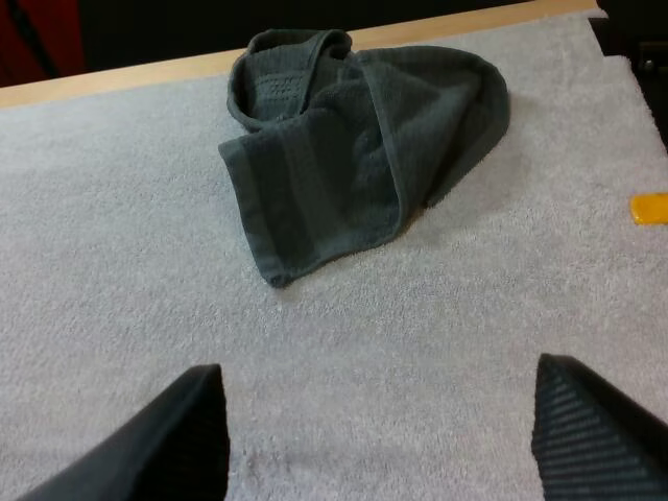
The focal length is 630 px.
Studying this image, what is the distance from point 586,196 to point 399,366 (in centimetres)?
19.5

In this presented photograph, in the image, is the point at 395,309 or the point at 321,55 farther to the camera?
the point at 321,55

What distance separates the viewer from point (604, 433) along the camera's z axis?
90mm

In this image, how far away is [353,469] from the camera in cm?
35.5

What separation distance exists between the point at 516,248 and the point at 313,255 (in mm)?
147

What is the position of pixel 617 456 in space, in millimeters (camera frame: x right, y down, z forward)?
(38, 27, 87)

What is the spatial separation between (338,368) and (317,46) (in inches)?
12.03

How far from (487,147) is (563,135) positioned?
61 mm

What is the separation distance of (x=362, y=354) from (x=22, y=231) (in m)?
0.36

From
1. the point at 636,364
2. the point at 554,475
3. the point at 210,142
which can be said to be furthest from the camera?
the point at 210,142

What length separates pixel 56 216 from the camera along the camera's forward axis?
586mm

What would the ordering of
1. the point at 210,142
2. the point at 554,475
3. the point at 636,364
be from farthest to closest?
the point at 210,142
the point at 636,364
the point at 554,475

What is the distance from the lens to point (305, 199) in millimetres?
506

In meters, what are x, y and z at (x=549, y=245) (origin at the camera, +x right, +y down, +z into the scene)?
(0.144, -0.010, 0.441)

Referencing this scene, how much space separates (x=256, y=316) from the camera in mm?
451

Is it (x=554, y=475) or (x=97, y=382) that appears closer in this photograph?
(x=554, y=475)

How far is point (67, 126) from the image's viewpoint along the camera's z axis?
701 millimetres

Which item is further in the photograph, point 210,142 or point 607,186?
point 210,142

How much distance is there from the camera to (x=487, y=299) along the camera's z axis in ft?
1.38

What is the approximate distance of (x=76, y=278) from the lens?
521mm

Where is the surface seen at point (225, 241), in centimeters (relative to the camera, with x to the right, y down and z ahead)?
(-9.4, -1.5, 51.5)

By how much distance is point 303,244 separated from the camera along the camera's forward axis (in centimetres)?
48.8

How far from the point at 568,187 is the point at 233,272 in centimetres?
26.0
